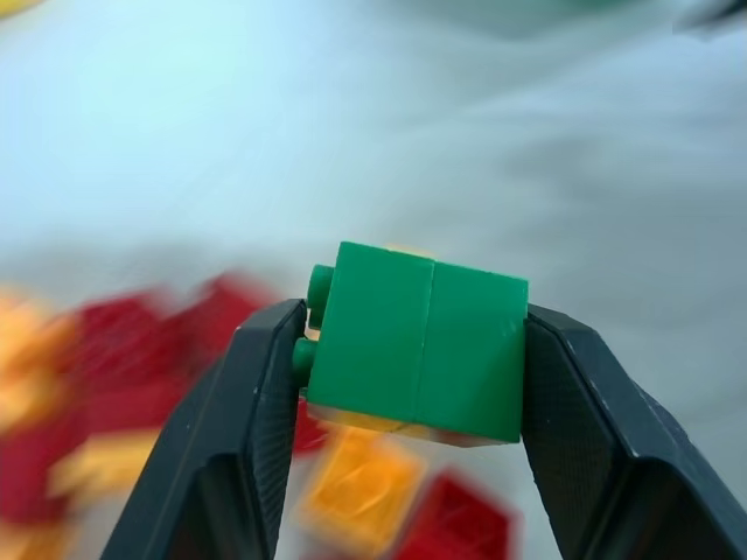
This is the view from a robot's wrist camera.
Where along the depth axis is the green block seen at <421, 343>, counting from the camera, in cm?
Somewhere near 8.7 cm.

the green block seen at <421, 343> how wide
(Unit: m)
About 0.042 m across.

